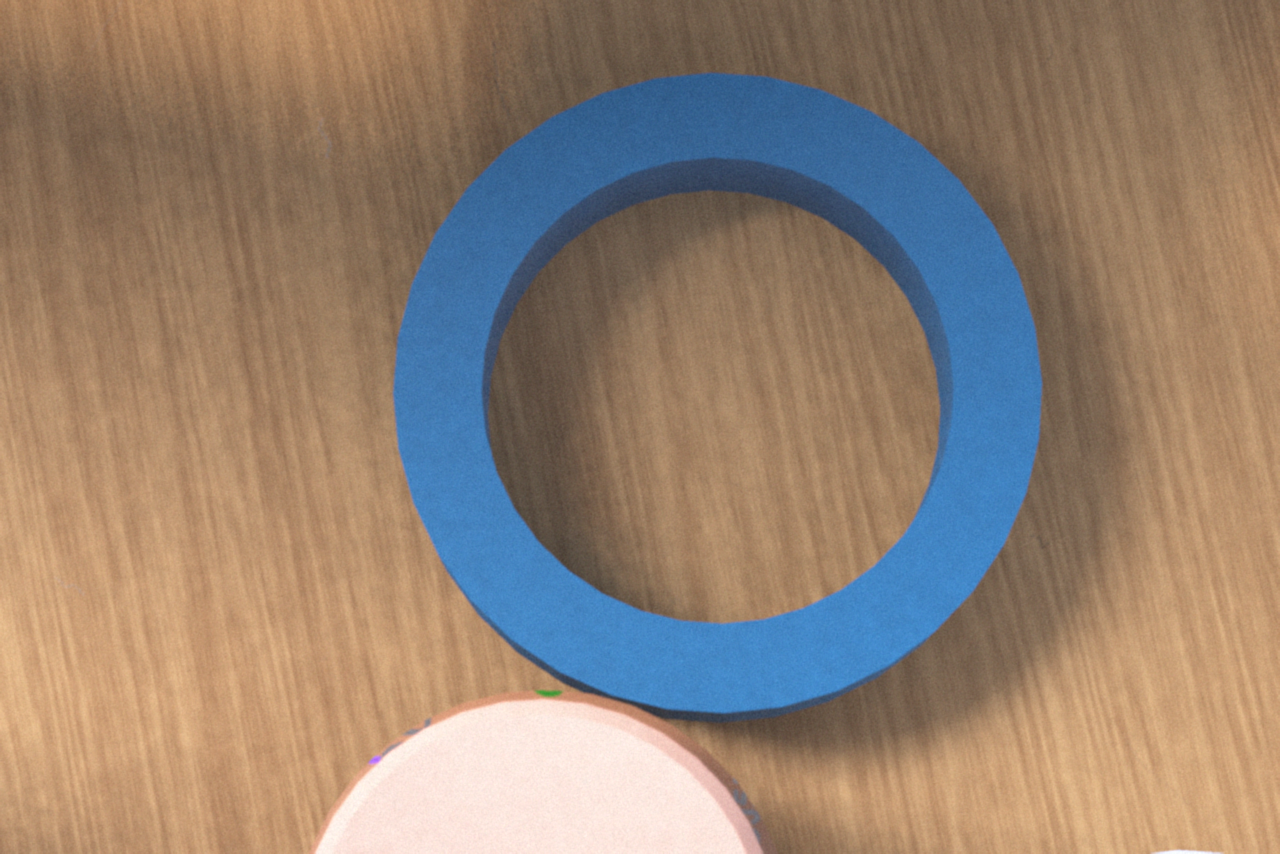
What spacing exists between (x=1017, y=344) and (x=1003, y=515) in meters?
0.03

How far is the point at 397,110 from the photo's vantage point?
566 millimetres

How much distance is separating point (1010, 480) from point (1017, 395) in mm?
14

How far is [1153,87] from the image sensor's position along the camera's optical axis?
567 millimetres

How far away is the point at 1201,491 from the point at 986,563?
0.05 meters

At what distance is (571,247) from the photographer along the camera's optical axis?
56.3cm

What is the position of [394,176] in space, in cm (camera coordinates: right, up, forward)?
(-4.2, 4.3, 56.5)

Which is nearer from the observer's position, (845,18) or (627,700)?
(627,700)

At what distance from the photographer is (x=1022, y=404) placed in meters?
0.53

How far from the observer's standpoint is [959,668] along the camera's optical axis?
0.55 meters

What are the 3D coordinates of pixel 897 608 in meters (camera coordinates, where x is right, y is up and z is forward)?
(0.041, -0.029, 0.529)

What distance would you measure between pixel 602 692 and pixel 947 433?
0.230 feet

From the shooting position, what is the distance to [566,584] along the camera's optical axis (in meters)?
0.53

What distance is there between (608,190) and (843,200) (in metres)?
0.04

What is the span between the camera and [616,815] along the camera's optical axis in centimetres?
40.6

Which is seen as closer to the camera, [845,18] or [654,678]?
[654,678]

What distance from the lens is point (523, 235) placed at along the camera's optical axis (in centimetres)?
53.8

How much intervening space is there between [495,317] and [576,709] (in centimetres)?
14.2

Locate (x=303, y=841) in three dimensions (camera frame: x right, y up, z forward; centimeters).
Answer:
(-5.5, -6.8, 54.7)

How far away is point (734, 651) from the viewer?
0.53m
